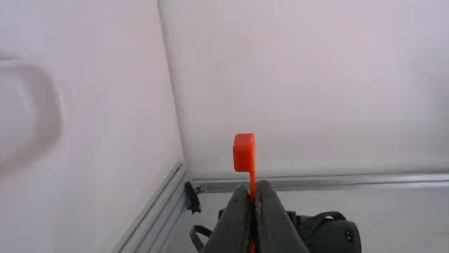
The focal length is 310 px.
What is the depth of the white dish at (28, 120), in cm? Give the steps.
Physical span ≈ 14.5 cm
Edges: (28, 60), (28, 163)
Span in pixels = 163 - 60 = 103 px
Distance = focal length · physical span / span in pixels = 310 · 14.5 / 103 = 43.6 cm
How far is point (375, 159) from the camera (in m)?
0.992
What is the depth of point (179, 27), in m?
0.969
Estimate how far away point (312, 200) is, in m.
1.001
